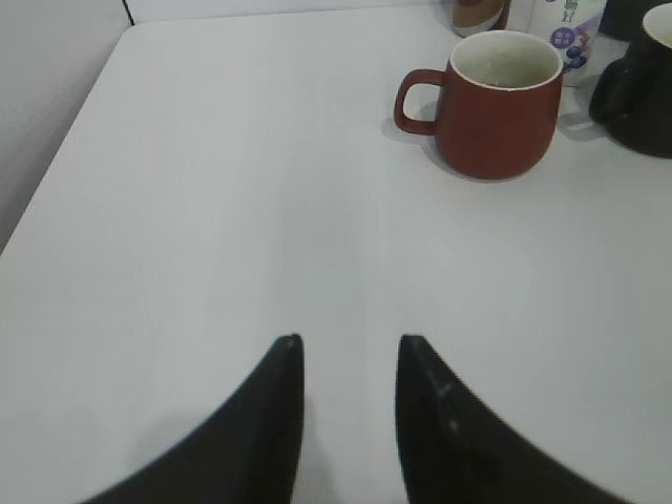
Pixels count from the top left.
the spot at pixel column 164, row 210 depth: 16 inches
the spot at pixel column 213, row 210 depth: 16 inches
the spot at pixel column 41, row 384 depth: 12 inches
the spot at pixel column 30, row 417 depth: 12 inches
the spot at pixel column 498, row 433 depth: 3 inches
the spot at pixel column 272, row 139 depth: 18 inches
